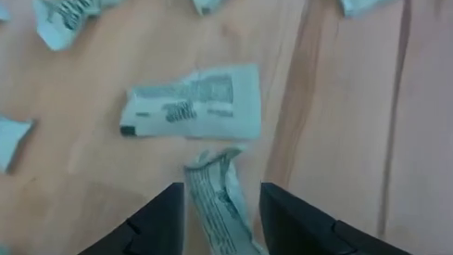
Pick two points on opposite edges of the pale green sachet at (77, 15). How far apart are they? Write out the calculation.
Actual span ≈ 4.4 cm
Opposite edges: (37, 27), (119, 3)
Span in pixels = √((119 - 37)² + (27 - 3)²) = 85 px
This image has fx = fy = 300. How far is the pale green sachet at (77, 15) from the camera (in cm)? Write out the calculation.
Distance from the camera = focal length × actual span / span in pixels = 300 × 4.4 / 85 = 15.5 cm
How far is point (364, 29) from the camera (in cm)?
13.7
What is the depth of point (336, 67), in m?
0.13
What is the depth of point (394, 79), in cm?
12.7
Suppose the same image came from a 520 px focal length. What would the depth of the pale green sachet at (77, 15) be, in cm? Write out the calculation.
Distance from the camera = focal length × actual span / span in pixels = 520 × 4.4 / 85 = 26.9 cm
